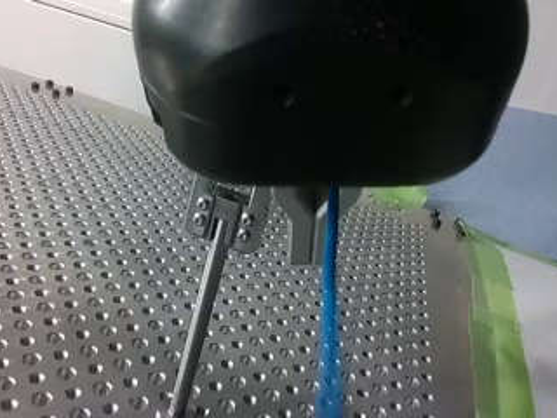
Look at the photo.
Between the surface at (322, 51) and the surface at (119, 37), the greater distance from the camera belongs to the surface at (119, 37).
Measured from the camera, the surface at (514, 138) sits behind the surface at (413, 220) by 13.1 inches.
In camera coordinates, the surface at (77, 171) has a depth of 19.2 inches.
Of the two, the surface at (505, 389) and the surface at (470, 237), the one nearest the camera is the surface at (505, 389).
